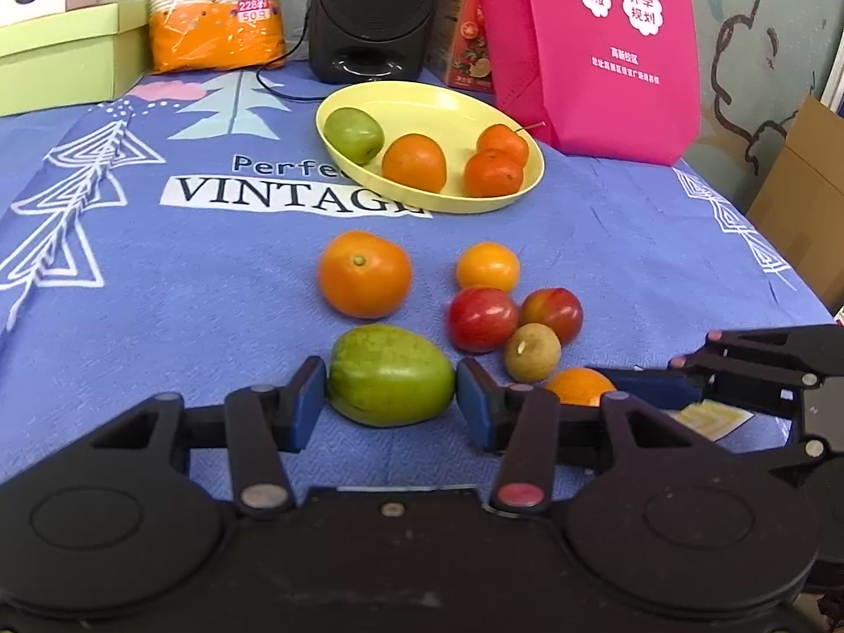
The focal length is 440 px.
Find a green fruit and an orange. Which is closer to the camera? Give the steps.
Green fruit: at (389, 376), depth ≈ 13.6 cm
Orange: at (366, 273), depth ≈ 18.5 cm
Comparison: 13.6 < 18.5
Answer: green fruit
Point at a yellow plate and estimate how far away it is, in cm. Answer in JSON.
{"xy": [441, 114], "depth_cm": 39.5}
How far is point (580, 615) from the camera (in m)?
0.04
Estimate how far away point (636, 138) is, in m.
0.42
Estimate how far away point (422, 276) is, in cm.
23.3
